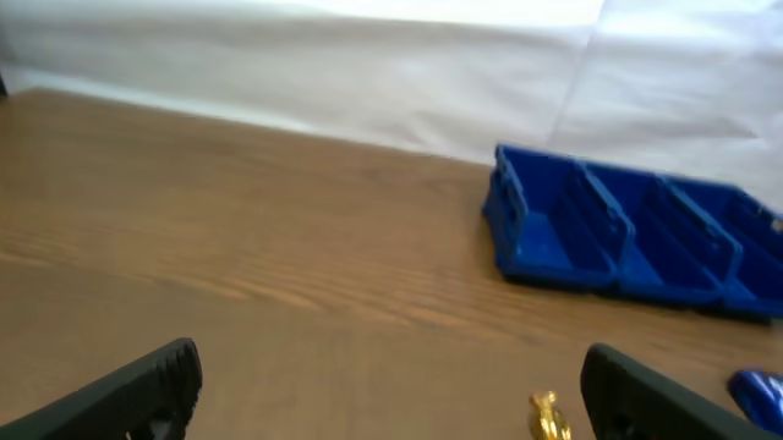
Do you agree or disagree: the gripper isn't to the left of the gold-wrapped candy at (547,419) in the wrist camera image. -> Disagree
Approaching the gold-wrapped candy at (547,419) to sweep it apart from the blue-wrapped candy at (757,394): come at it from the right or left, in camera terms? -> Right
